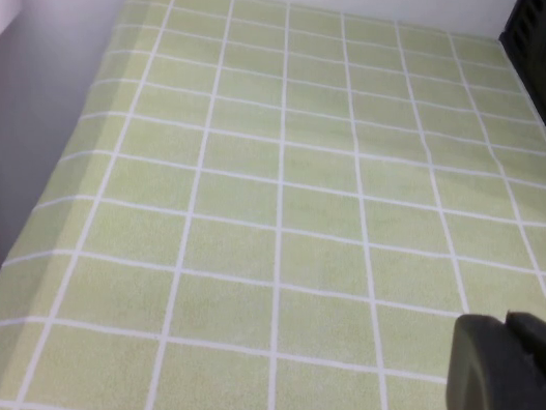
### the depth at pixel (411, 332)?
304 mm

### Roughly how much farther back than pixel (448, 179) is pixel (537, 54)?
120 mm

### How much distance separates the camera from pixel (130, 403)?
246 mm

